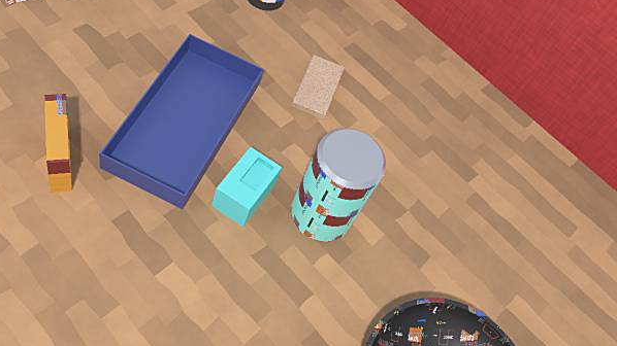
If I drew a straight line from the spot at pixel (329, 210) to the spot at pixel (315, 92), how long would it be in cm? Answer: Approximately 19.7 cm.
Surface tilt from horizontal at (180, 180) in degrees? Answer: Approximately 0°.
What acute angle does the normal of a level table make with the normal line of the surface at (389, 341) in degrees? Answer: Approximately 43°.
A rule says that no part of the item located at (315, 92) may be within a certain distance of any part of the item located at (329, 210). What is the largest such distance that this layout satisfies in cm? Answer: Approximately 9.2 cm.
